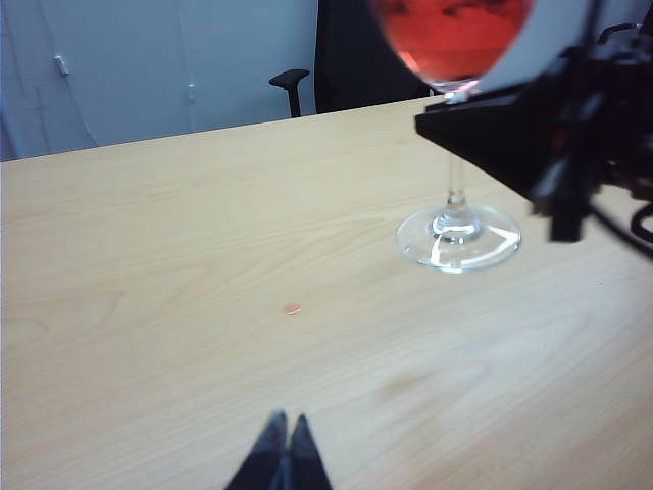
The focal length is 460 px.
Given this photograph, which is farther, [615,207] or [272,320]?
[615,207]

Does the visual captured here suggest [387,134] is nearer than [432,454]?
No

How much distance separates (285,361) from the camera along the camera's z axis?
30.6 centimetres

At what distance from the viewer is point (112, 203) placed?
0.501 metres

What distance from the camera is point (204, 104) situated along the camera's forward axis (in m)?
1.823

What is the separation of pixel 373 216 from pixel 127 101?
5.023 feet

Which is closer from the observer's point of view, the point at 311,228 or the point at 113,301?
the point at 113,301

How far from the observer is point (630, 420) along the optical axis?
0.269m

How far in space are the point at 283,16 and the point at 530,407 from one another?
1.865 m

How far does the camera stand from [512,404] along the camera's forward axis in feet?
0.912

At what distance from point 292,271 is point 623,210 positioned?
1.195 feet

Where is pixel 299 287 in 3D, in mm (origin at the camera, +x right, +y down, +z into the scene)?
(-29, 34, 376)

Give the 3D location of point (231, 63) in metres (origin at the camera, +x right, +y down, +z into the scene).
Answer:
(-0.404, -0.707, 1.802)

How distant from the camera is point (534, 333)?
1.090ft

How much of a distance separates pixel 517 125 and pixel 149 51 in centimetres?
174.4

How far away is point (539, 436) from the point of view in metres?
0.260

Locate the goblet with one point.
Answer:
[456, 194]

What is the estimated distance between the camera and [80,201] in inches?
19.89
